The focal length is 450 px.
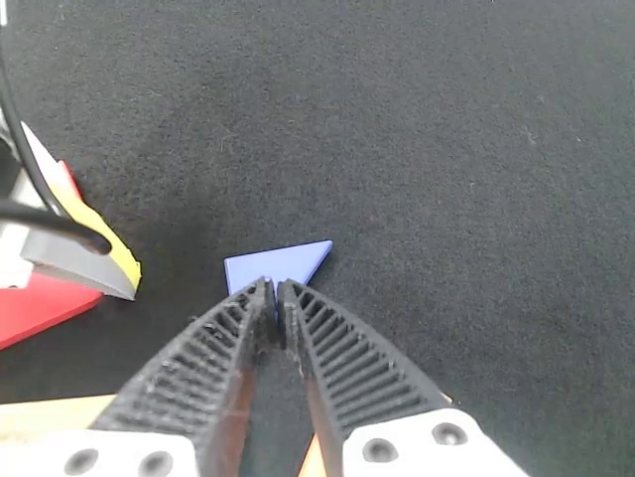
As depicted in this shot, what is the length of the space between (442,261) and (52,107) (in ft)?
0.675

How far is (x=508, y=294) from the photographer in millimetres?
201

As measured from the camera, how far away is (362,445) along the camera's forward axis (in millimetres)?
74

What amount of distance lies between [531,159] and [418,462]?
0.204 metres

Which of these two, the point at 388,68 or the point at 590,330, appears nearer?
the point at 590,330

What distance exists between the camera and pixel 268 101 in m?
0.239

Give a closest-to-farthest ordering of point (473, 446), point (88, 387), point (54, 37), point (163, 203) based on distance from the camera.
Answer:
point (473, 446) < point (88, 387) < point (163, 203) < point (54, 37)

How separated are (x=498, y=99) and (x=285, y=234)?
0.144 m

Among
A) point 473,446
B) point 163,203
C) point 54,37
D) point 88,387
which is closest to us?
point 473,446

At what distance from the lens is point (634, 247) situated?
0.216m

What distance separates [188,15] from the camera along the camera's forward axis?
0.263 meters

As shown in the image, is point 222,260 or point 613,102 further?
point 613,102

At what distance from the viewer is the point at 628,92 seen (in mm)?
260

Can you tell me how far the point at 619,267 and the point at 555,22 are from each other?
165mm

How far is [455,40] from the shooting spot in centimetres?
26.9

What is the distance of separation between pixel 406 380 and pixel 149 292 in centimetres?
13.3

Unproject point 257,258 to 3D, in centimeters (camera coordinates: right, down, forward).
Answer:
(-2.4, 1.2, 19.5)

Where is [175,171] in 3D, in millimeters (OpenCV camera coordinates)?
(-66, -29, 217)

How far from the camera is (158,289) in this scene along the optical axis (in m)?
0.191

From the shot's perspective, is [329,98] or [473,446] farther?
[329,98]

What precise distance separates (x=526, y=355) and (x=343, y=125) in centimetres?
13.8

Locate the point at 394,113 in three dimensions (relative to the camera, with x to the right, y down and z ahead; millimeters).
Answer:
(44, -63, 242)

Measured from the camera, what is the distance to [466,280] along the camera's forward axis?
0.203 meters
